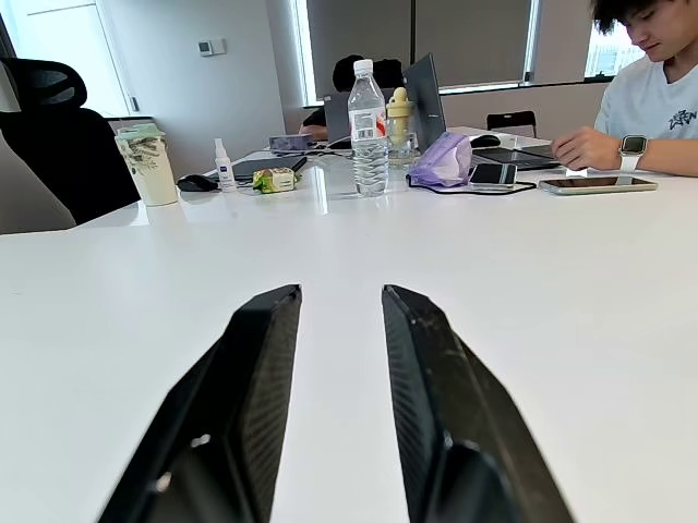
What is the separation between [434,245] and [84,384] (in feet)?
1.173

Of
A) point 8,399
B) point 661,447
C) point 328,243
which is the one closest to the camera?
point 661,447

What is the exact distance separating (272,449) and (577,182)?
0.689 metres

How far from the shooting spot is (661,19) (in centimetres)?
64.2

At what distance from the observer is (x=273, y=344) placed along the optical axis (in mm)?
69

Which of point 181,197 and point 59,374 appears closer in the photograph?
point 59,374

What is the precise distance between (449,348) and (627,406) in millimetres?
179

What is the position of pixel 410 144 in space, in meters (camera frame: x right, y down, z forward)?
(0.158, -0.363, 0.888)

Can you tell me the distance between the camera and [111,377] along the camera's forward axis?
0.238 m

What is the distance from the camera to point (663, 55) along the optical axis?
27.18 inches

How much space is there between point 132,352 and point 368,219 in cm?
36.4

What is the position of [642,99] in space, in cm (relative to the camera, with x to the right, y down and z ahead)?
(70.9, -43.7, 79.4)

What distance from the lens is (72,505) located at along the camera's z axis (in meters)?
0.156

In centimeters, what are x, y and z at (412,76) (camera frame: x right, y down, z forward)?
(15.2, -50.4, 82.4)

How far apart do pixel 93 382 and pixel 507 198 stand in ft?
1.939

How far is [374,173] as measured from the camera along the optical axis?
0.615 metres

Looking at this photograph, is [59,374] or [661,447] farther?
[59,374]

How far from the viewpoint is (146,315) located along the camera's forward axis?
0.312 metres

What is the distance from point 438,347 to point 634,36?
3.351ft

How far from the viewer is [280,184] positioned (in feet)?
2.409

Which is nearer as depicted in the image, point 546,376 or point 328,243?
point 546,376

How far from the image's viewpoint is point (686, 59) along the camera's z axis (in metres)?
0.692

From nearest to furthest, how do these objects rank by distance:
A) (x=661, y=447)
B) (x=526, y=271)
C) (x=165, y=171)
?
(x=661, y=447), (x=526, y=271), (x=165, y=171)
